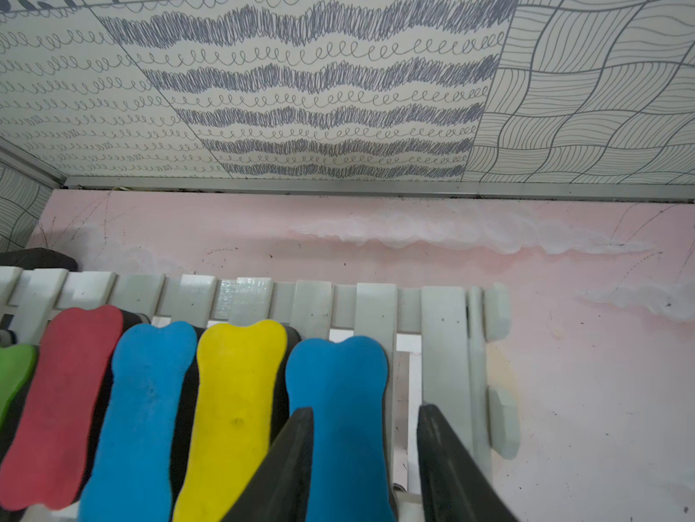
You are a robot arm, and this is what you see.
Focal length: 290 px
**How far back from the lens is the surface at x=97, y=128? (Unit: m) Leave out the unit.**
0.475

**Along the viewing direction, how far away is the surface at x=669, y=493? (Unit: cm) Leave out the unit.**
30.0

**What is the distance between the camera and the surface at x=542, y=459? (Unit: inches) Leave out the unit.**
13.0

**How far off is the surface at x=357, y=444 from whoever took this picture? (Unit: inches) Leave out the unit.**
4.0

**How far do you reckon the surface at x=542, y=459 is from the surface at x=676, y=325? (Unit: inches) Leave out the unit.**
9.2

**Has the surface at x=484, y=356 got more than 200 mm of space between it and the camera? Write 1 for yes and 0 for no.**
0

